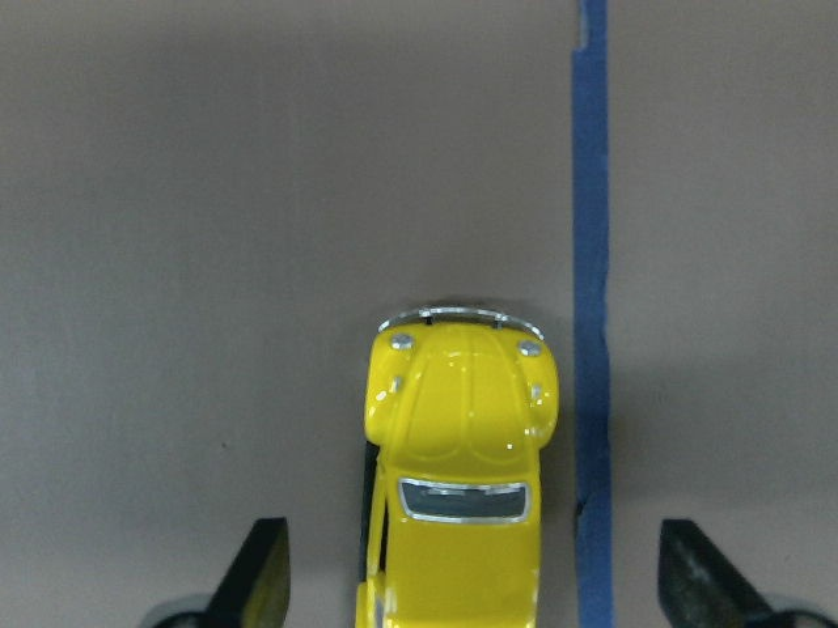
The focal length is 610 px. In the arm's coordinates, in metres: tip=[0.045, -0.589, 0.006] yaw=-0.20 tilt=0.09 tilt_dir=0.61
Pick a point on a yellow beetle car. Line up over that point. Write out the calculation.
Yellow beetle car: pixel (461, 415)
Where the gripper would land: (469, 533)
Error right in the picture ~ -0.003 m
Error up in the picture ~ 0.035 m
Picture right, in the arm's axes = (cos(yaw), sin(yaw)) = (cos(-0.20), sin(-0.20)) = (0.980, -0.199)
Picture up, in the arm's axes = (-sin(yaw), cos(yaw)) = (0.199, 0.980)
Move = error right * picture right + error up * picture up = -0.003 * (0.980, -0.199) + 0.035 * (0.199, 0.980) = (0.004, 0.035) m
Goal = tip + move = (0.045, -0.589) + (0.004, 0.035) = (0.049, -0.554) m
Distance to move = sqrt(0.004**2 + 0.035**2) = 0.035 m
Lined up before moving (within 0.02 m)? 0.035 >= 0.02, so no
